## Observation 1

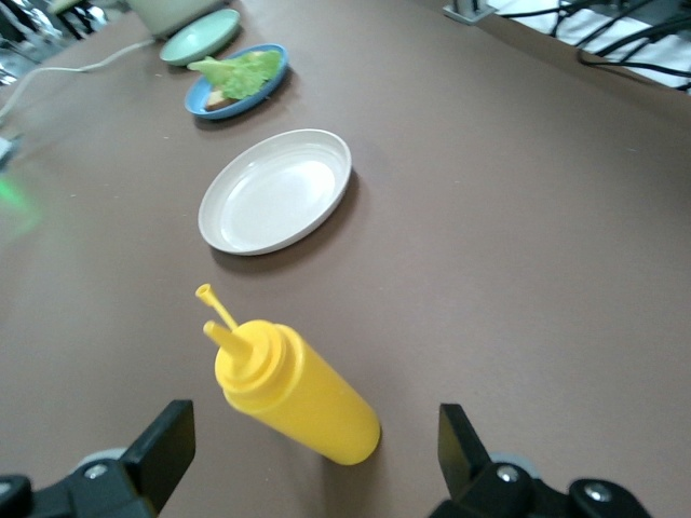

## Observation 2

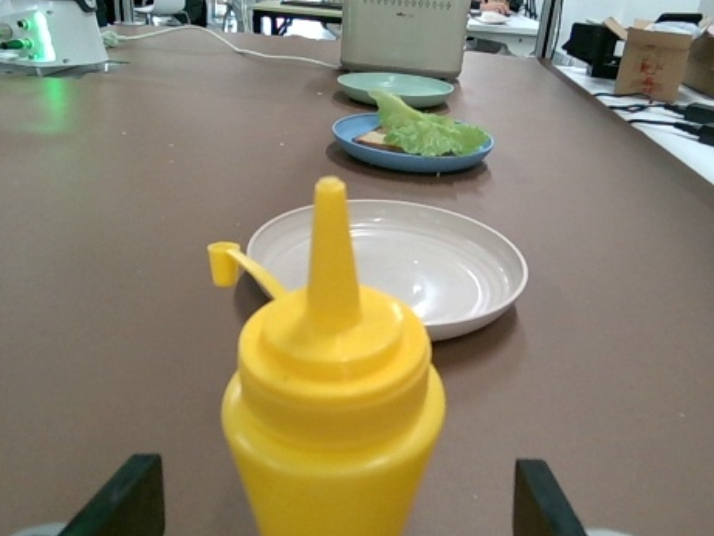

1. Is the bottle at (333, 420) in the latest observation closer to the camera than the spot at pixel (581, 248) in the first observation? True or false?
true
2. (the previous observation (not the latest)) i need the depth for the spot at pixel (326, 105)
24.1 in
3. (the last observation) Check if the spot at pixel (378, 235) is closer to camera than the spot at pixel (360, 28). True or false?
true
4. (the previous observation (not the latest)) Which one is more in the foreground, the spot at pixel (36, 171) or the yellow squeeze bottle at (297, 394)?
the yellow squeeze bottle at (297, 394)
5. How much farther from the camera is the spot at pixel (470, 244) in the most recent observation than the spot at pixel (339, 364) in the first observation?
5.0 in
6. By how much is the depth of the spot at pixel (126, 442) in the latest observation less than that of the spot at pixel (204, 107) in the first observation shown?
16.5 in
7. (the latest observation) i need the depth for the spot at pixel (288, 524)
4.9 in
